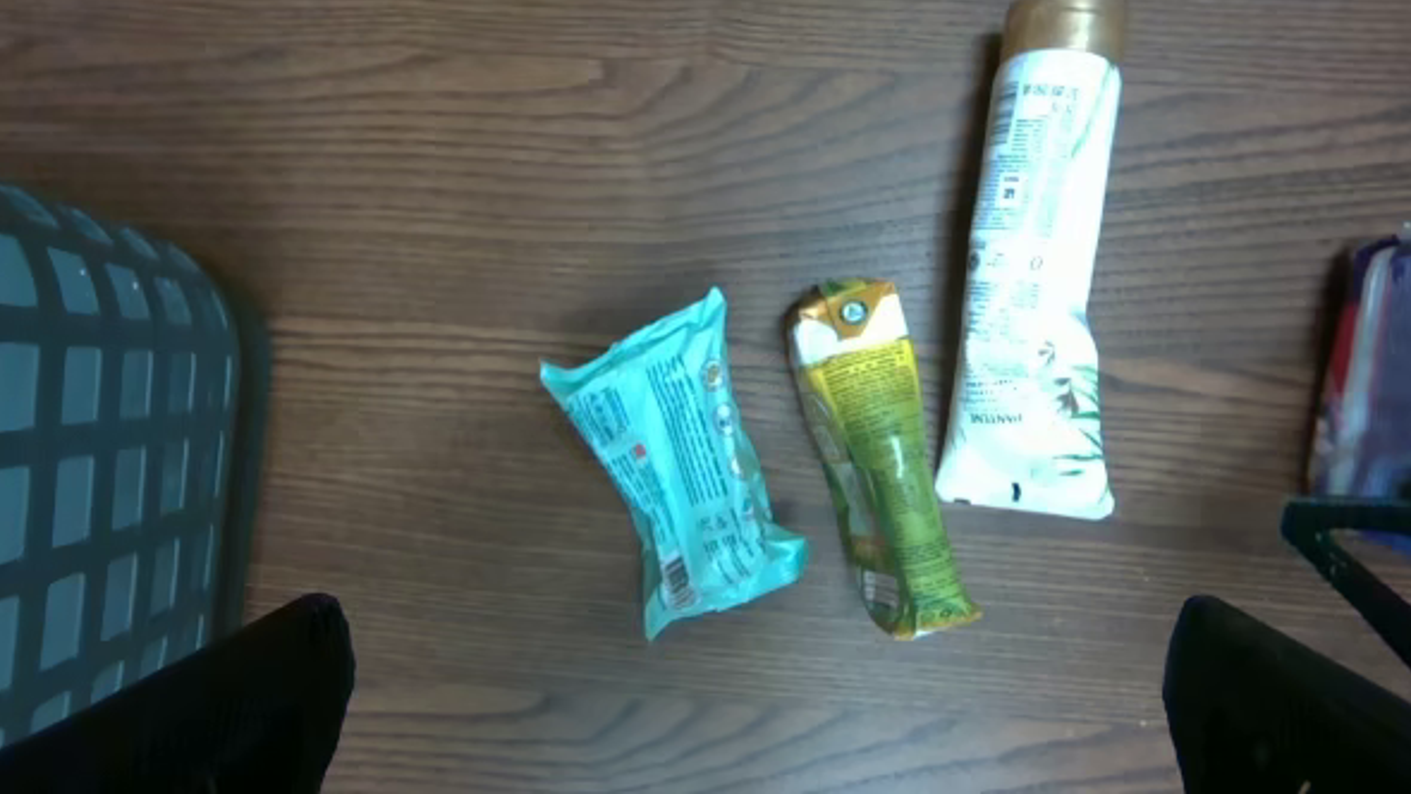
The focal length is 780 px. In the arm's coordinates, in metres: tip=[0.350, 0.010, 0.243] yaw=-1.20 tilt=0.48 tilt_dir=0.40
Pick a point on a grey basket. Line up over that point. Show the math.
Grey basket: pixel (106, 319)
Spot straight below the gripper: (747, 462)
Offset right in the picture ≈ -0.201 m
Offset up in the picture ≈ 0.049 m
Picture right, in the arm's axes = (cos(yaw), sin(yaw)) = (cos(-1.20), sin(-1.20)) = (0.362, -0.932)
Picture up, in the arm's axes = (-sin(yaw), cos(yaw)) = (0.932, 0.362)
Move = offset right * picture right + offset up * picture up = -0.201 * (0.362, -0.932) + 0.049 * (0.932, 0.362) = (-0.027, 0.205) m
Target = tip + move = (0.350, 0.010) + (-0.027, 0.205) = (0.323, 0.215) m
Distance to move = sqrt((-0.027)^2 + 0.205^2) = 0.207 m
Lined up already (within 0.02 m)? 0.207 >= 0.02, so no
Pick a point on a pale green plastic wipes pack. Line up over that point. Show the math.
Pale green plastic wipes pack: pixel (649, 400)
Spot straight below the gripper: (747, 462)
Offset right in the picture ≈ -0.041 m
Offset up in the picture ≈ 0.024 m
Picture right, in the arm's axes = (cos(yaw), sin(yaw)) = (cos(-1.20), sin(-1.20)) = (0.362, -0.932)
Picture up, in the arm's axes = (-sin(yaw), cos(yaw)) = (0.932, 0.362)
Move = offset right * picture right + offset up * picture up = -0.041 * (0.362, -0.932) + 0.024 * (0.932, 0.362) = (0.008, 0.047) m
Target = tip + move = (0.350, 0.010) + (0.008, 0.047) = (0.358, 0.057) m
Distance to move = sqrt(0.008^2 + 0.047^2) = 0.048 m
Lined up already (within 0.02 m)? 0.048 >= 0.02, so no
